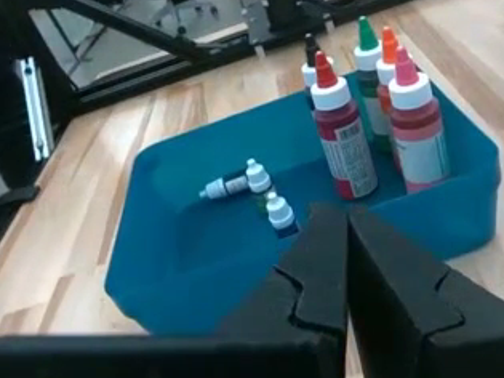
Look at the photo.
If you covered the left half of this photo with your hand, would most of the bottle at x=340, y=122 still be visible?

yes

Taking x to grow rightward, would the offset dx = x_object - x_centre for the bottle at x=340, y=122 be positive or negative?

positive

